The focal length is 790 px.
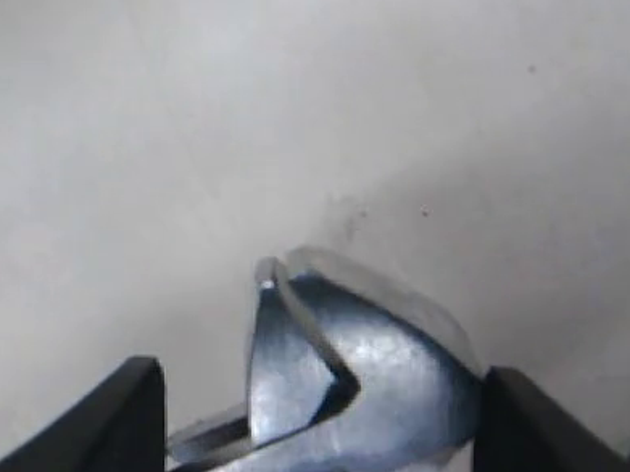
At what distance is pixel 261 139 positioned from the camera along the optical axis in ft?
0.56

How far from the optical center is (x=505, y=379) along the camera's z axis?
0.367ft

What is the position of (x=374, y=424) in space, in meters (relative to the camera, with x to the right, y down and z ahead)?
(0.009, 0.028, 0.119)

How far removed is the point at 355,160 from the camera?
0.17 m

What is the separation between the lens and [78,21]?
0.552 ft

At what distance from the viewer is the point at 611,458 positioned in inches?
3.58

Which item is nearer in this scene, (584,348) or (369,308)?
(369,308)

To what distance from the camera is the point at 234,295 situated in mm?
180

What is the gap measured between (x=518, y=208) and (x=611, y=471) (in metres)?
0.09

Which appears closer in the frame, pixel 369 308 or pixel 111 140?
pixel 369 308

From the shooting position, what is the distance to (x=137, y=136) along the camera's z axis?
17.3cm

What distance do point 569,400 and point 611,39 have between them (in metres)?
0.08

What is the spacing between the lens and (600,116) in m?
0.16

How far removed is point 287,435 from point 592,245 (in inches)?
3.24

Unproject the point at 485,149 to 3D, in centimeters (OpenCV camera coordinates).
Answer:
(3.5, -1.8, 16.5)

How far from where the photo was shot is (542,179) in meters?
0.17

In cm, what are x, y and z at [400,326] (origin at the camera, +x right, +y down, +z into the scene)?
(1.2, 1.3, 11.6)

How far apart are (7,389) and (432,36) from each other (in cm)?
12.9

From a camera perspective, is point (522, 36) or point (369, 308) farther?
point (522, 36)

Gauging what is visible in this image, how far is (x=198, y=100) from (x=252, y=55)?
0.60 inches
